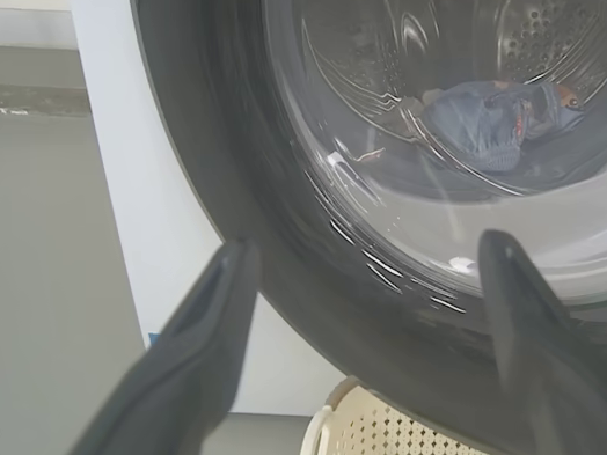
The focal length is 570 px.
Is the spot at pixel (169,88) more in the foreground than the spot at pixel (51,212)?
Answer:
yes
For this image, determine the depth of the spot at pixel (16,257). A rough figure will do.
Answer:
94cm
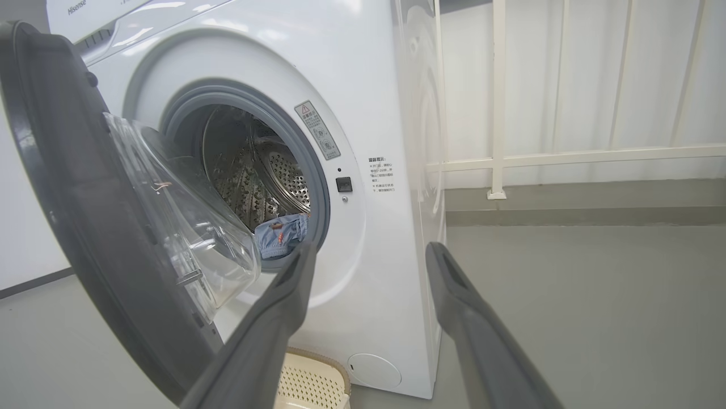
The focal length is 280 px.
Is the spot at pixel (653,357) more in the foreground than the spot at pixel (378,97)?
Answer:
no
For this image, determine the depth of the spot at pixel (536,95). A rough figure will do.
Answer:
107cm
